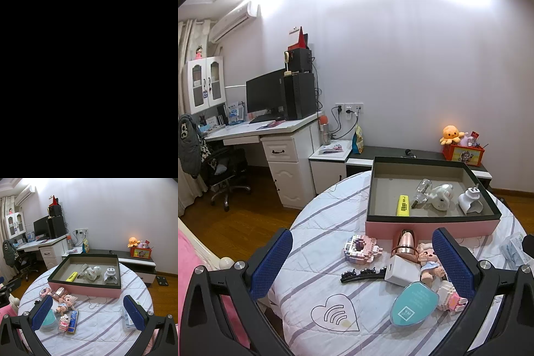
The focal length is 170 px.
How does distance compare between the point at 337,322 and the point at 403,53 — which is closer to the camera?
the point at 337,322

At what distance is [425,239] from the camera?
29.0cm

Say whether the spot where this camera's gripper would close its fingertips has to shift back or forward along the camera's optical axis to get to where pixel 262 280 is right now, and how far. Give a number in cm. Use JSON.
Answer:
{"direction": "back", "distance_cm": 6.8}

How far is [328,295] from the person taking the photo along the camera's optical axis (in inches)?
8.08

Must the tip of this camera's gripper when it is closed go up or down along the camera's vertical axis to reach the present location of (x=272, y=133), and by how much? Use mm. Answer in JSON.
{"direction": "up", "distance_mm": 352}

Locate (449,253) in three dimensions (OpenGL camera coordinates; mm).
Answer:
(53, -43, -78)

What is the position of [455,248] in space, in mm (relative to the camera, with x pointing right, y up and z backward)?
(55, -39, -75)

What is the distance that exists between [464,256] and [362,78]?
1474mm

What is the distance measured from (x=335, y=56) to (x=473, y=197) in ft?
4.81

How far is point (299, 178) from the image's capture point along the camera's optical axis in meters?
1.24

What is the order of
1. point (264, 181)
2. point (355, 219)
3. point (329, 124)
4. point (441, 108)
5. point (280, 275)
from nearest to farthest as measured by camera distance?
1. point (280, 275)
2. point (355, 219)
3. point (441, 108)
4. point (329, 124)
5. point (264, 181)

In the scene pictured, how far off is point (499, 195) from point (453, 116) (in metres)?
1.10

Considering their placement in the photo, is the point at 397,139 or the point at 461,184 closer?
the point at 461,184

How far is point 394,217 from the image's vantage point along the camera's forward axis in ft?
0.90

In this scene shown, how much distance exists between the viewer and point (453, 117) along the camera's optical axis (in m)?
1.23

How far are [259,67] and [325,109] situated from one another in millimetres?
965

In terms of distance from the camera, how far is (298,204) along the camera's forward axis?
139.9 cm

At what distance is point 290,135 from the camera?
1.06 meters

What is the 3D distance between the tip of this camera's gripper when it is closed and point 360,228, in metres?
0.21

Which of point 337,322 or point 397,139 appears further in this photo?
point 397,139

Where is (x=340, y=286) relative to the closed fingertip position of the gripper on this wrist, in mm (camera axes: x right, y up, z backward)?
(-29, -129, -90)

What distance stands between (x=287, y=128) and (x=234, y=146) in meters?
1.03

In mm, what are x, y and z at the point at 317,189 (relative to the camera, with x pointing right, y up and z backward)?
(-343, -102, -1465)

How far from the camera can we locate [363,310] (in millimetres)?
183

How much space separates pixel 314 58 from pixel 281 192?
120.1 cm

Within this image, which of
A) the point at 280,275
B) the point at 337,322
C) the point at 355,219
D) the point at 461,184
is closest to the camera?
the point at 337,322

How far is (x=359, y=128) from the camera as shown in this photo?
1.42 m
